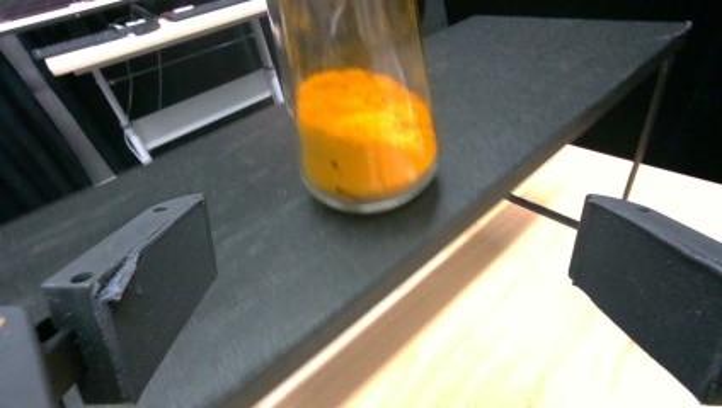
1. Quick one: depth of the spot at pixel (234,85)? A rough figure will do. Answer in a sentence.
The camera is 68 inches from the spot at pixel (234,85).
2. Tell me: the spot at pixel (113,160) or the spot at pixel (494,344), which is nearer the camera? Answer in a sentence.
That's the spot at pixel (494,344).
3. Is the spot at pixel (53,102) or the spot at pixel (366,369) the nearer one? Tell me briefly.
the spot at pixel (366,369)
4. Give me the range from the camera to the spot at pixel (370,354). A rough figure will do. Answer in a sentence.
It's about 11 inches away.
